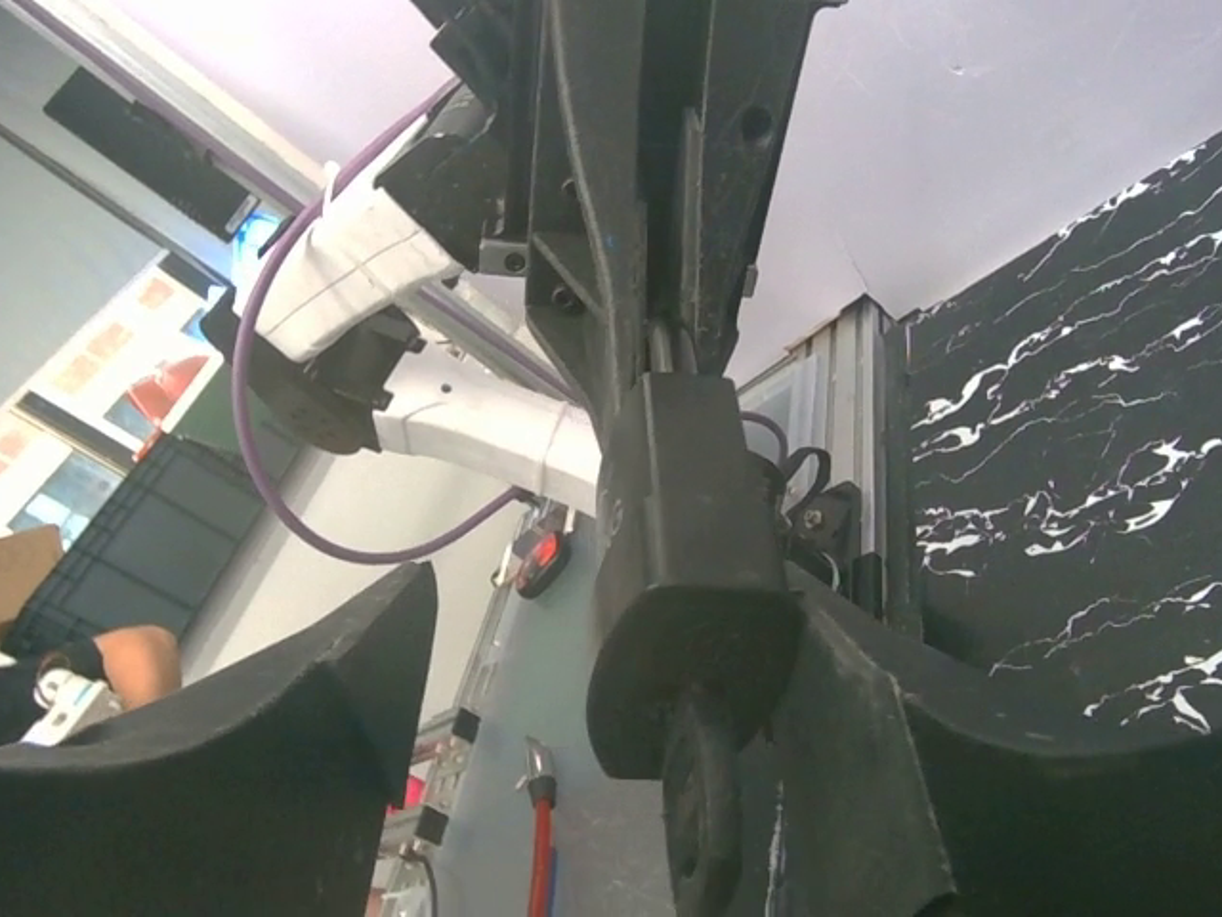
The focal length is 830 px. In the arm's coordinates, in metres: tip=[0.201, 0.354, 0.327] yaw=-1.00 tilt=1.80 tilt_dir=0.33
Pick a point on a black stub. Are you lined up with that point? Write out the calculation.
Black stub: pixel (703, 812)
Spot straight below the gripper: below the image
Gap right in the image ≈ 0.010 m
Gap up in the image ≈ -0.051 m, ignoring height (the point only appears above the landing spot because of the viewpoint)
Image right, in the arm's axes = (cos(yaw), sin(yaw)) = (cos(-1.00), sin(-1.00)) = (0.540, -0.841)
Image up, in the arm's axes = (-sin(yaw), cos(yaw)) = (0.841, 0.540)
Move = gap right * image right + gap up * image up = 0.010 * (0.540, -0.841) + (-0.051) * (0.841, 0.540) = (-0.037, -0.036) m
Target = tip + move = (0.201, 0.354) + (-0.037, -0.036) = (0.164, 0.318) m
Length of the move = sqrt((-0.037)^2 + (-0.036)^2) = 0.052 m
Lined up (within 0.02 m)? 0.052 >= 0.02, so no
